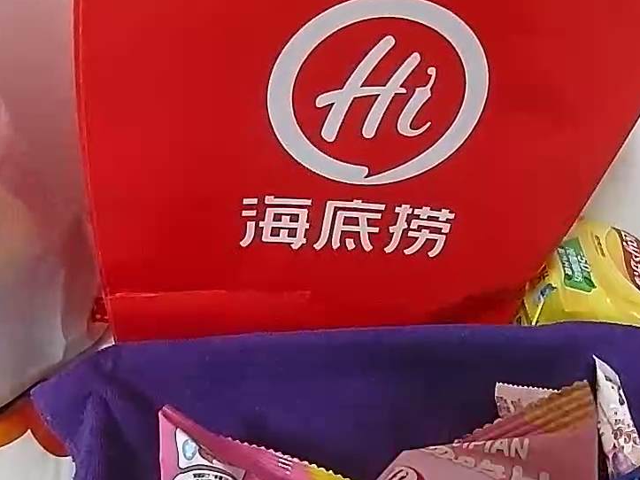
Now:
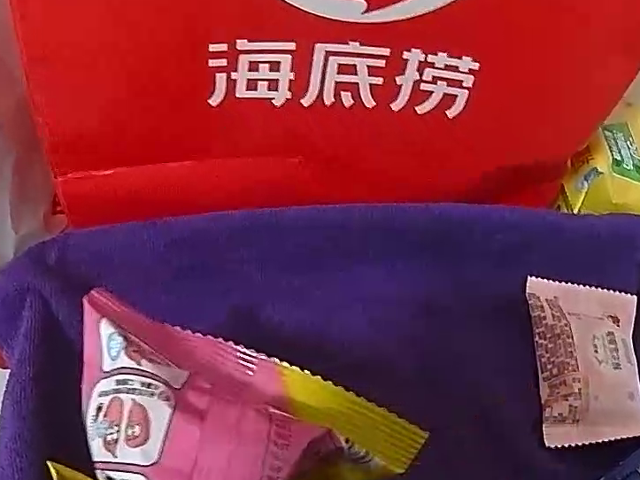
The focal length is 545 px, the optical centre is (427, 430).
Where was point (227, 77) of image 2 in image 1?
[256, 225]
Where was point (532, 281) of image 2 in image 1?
[499, 386]
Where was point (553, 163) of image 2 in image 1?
[513, 287]
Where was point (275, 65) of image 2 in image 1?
[295, 217]
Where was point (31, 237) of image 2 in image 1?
[78, 343]
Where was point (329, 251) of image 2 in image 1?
[335, 368]
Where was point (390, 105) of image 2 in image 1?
[384, 249]
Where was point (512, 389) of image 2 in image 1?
hidden
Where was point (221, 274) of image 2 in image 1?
[248, 385]
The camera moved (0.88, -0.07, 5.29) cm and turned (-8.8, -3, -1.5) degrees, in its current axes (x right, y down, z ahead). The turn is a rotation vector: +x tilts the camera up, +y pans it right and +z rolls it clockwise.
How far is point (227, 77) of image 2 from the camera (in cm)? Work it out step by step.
Match in image 1: (256, 225)
Lens distortion: too large to triangulate
Depth by eye ≈ 14.8 cm
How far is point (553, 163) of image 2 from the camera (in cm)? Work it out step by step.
Match in image 1: (513, 287)
Lens distortion: too large to triangulate
Depth by eye ≈ 21.4 cm
